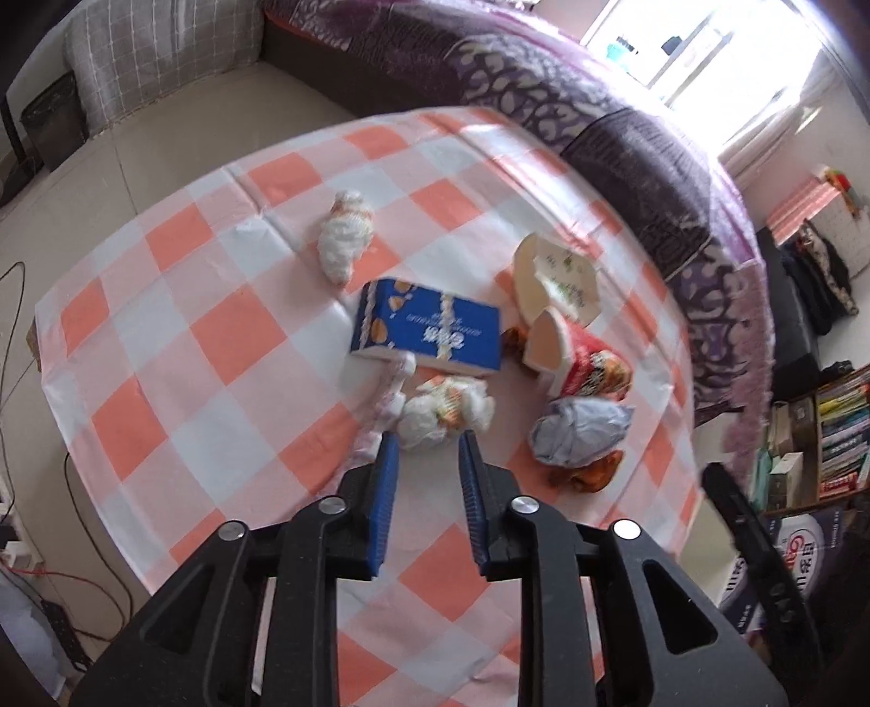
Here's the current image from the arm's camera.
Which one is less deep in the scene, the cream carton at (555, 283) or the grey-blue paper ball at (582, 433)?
Of the cream carton at (555, 283) and the grey-blue paper ball at (582, 433), the one in front from the camera's view is the grey-blue paper ball.
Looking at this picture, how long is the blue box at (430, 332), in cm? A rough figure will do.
The longest side of the blue box at (430, 332) is approximately 11 cm.
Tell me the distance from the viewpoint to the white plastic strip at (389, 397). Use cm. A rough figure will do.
The distance between the lens and the white plastic strip at (389, 397) is 21 cm.
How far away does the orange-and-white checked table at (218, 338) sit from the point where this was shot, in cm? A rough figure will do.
Measured from the camera, the orange-and-white checked table at (218, 338) is 20 cm away.
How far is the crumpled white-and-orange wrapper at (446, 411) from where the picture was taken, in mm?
The crumpled white-and-orange wrapper at (446, 411) is at a depth of 201 mm.
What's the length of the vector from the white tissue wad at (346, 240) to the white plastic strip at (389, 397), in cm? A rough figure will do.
distance from the white tissue wad at (346, 240) to the white plastic strip at (389, 397) is roughly 12 cm
